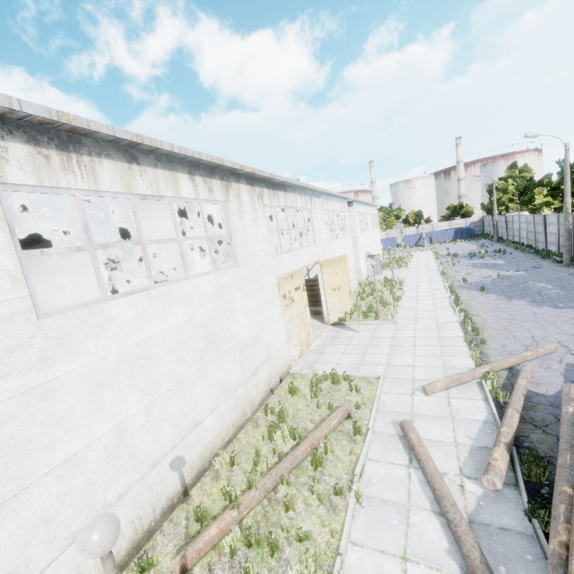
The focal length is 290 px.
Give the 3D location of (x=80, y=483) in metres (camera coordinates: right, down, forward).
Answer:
(-3.47, 3.30, 4.81)

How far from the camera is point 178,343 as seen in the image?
691 cm

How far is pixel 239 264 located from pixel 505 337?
11380 millimetres

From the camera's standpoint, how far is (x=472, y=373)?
30.6 ft

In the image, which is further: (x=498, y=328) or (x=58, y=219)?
(x=58, y=219)

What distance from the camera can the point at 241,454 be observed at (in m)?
7.84

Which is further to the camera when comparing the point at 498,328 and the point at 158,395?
the point at 498,328

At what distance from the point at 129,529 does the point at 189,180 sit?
25.7 ft

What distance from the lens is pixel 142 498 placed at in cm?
578

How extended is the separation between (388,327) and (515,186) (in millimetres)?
43551

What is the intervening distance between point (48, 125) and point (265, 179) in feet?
25.3

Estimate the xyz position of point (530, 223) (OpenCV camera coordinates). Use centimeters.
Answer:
(2742, -712, 3231)

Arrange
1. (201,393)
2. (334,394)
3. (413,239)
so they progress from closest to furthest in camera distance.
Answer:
(201,393), (334,394), (413,239)

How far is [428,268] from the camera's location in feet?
101

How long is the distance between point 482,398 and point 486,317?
761 cm

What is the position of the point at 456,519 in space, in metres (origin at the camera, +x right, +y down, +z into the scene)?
(2.93, 4.01, 4.95)

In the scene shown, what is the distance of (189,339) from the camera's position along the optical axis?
7.25 metres

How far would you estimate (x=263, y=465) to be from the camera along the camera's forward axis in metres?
6.88

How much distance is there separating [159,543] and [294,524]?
2752 millimetres

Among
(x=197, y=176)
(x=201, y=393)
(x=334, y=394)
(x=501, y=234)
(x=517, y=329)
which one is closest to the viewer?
(x=201, y=393)

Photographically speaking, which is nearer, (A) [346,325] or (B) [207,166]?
(B) [207,166]

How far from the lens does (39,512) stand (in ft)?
14.1

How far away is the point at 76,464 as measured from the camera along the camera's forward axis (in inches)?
189
